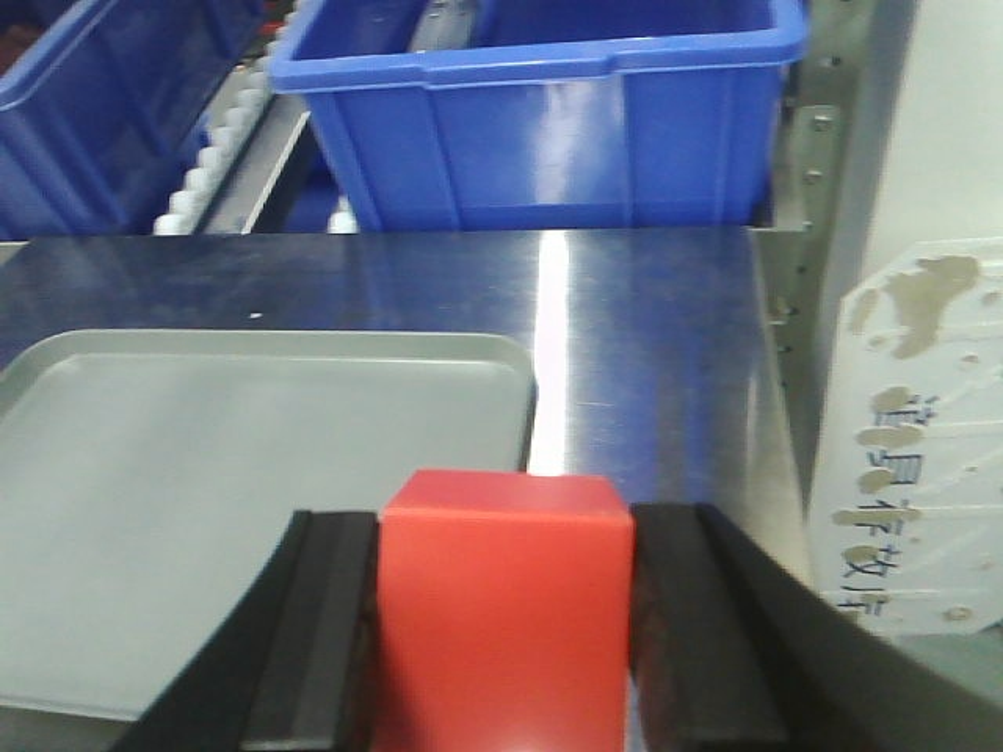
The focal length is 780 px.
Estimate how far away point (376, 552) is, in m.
0.105
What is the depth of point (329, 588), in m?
0.095
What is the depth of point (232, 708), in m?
0.075
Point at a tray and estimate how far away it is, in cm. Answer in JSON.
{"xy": [162, 453], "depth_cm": 46.0}
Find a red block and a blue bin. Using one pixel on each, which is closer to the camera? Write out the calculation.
Red block: at (503, 586), depth ≈ 10.1 cm
Blue bin: at (586, 113), depth ≈ 51.7 cm
Comparison: 10.1 < 51.7
Closer to the camera: red block
